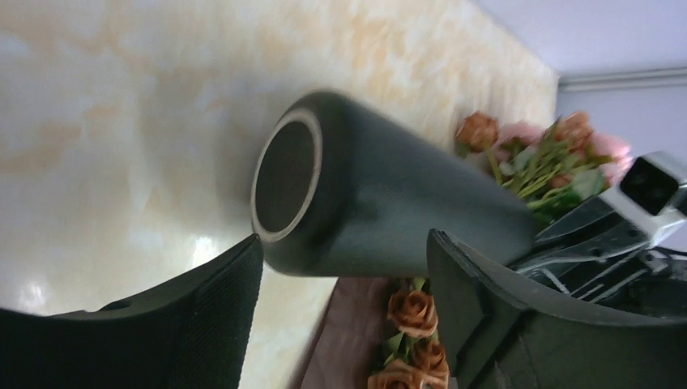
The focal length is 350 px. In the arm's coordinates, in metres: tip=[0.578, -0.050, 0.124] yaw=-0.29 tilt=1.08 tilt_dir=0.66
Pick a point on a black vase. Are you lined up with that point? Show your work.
Black vase: at (359, 185)
Spot straight below the gripper: (335, 237)
Gap right in the image ≈ 0.005 m
Gap up in the image ≈ 0.022 m
Image right, in the arm's axes = (cos(yaw), sin(yaw)) = (cos(-0.29), sin(-0.29)) = (0.958, -0.286)
Image up, in the arm's axes = (-sin(yaw), cos(yaw)) = (0.286, 0.958)
Move = gap right × image right + gap up × image up = 0.005 × (0.958, -0.286) + 0.022 × (0.286, 0.958) = (0.011, 0.020) m
Target = tip + move = (0.578, -0.050) + (0.011, 0.020) = (0.589, -0.030) m
Length of the move = √(0.011² + 0.020²) = 0.023 m
Lined up (within 0.02 m)? 0.023 ≥ 0.02, so no
